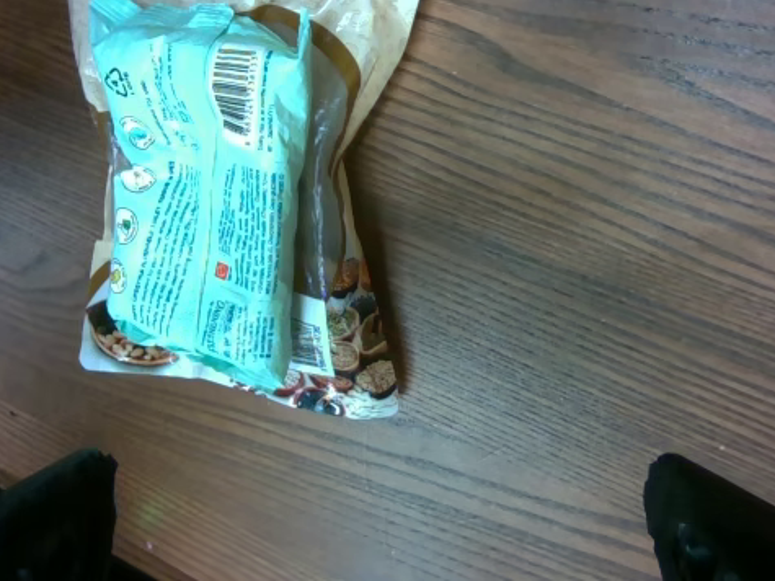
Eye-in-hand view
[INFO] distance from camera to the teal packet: 6.1 inches
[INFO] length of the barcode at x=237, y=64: 0.9 inches
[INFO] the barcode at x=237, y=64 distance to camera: 5.9 inches
